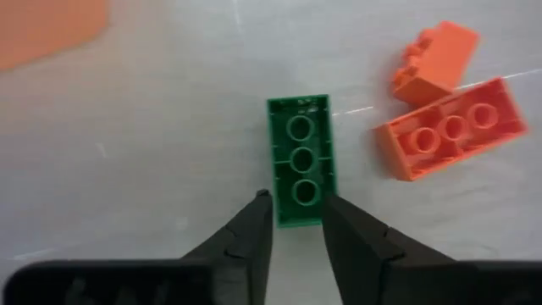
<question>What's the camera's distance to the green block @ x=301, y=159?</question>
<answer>about 0.127 metres</answer>
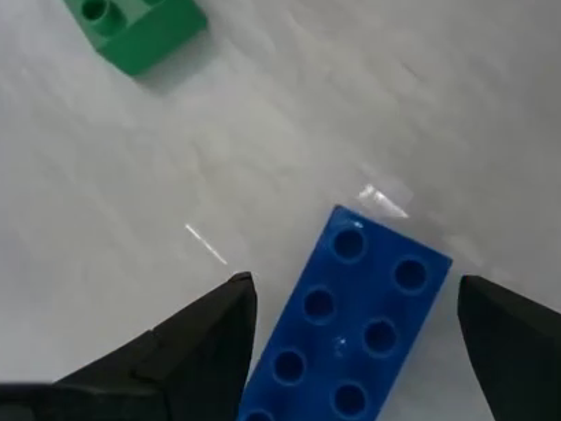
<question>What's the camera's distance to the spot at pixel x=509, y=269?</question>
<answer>about 0.118 metres</answer>
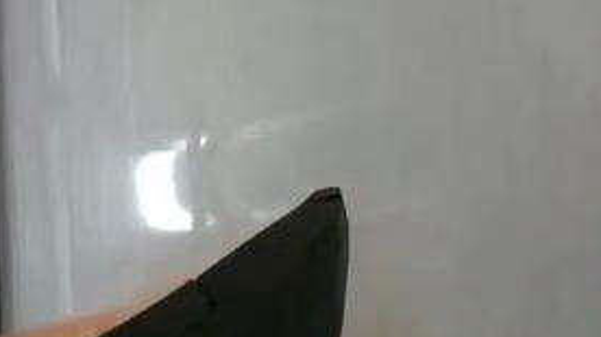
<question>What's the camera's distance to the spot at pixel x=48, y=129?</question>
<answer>about 0.453 metres</answer>
